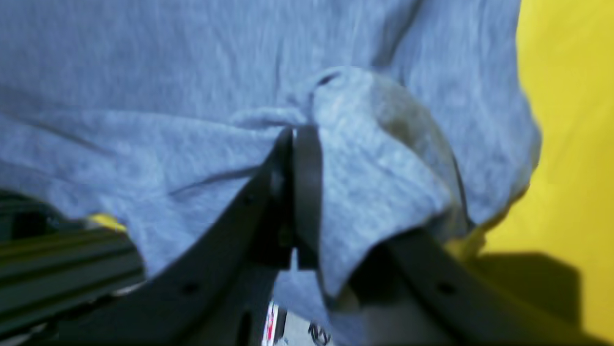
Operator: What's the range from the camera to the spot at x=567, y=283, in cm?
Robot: 17.5 cm
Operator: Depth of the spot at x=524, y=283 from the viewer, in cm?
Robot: 17.9 cm
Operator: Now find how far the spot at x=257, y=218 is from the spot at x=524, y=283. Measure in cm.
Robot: 16.9 cm
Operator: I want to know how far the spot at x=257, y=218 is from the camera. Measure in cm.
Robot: 8.2 cm
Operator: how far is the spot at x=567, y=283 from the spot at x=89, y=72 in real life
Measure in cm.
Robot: 34.2 cm
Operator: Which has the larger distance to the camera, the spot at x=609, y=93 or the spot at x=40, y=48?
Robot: The spot at x=40, y=48
